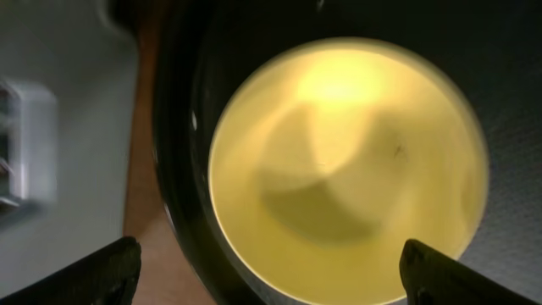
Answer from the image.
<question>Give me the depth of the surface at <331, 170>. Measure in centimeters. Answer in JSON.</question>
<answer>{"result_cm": 17.3}</answer>
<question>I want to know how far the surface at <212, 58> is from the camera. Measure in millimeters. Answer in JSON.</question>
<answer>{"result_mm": 170}</answer>
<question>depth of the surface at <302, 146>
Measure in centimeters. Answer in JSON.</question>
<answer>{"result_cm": 17.2}</answer>
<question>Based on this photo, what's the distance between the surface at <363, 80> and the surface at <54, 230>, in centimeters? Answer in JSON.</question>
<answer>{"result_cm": 18.3}</answer>
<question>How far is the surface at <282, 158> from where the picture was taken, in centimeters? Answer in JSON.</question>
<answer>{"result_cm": 17.5}</answer>
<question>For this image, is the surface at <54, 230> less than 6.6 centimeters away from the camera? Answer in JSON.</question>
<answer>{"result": false}</answer>
